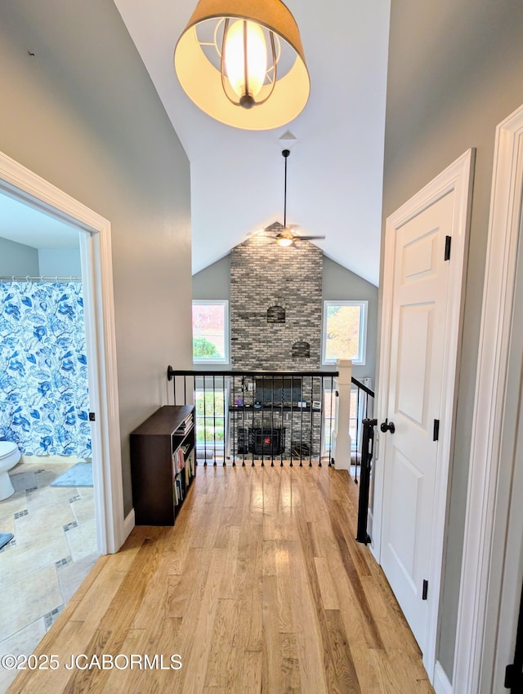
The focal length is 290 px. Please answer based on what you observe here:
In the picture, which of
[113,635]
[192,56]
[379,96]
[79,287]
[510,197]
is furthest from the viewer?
[79,287]

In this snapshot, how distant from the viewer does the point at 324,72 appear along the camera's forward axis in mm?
2203

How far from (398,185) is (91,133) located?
5.54 ft

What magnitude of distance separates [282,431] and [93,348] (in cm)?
625

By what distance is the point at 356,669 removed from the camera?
3.95ft

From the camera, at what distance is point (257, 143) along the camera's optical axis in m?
3.16

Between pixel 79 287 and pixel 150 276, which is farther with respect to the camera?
pixel 79 287

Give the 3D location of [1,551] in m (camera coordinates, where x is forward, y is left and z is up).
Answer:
(1.89, 1.73, -1.36)

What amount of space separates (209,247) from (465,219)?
5667mm

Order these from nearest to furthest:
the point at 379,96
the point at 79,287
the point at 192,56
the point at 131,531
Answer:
the point at 192,56, the point at 131,531, the point at 379,96, the point at 79,287

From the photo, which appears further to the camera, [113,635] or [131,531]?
[131,531]

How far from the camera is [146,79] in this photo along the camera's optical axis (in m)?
2.20

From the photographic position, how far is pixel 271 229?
24.1 ft

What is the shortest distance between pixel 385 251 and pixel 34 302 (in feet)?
11.4

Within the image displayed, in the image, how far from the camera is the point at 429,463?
48.8 inches

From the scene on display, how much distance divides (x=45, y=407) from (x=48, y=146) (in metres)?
2.88

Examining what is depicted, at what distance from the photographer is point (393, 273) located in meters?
1.61

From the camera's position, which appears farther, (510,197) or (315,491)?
(315,491)

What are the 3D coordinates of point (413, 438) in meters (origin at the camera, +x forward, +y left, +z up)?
(1.37, -0.73, -0.44)

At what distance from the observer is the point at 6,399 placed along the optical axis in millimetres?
3090

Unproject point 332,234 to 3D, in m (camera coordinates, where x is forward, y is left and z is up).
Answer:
(5.99, -1.49, 2.36)

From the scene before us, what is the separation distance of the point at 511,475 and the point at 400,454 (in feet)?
2.18

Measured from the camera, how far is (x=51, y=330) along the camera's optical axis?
3.12 meters
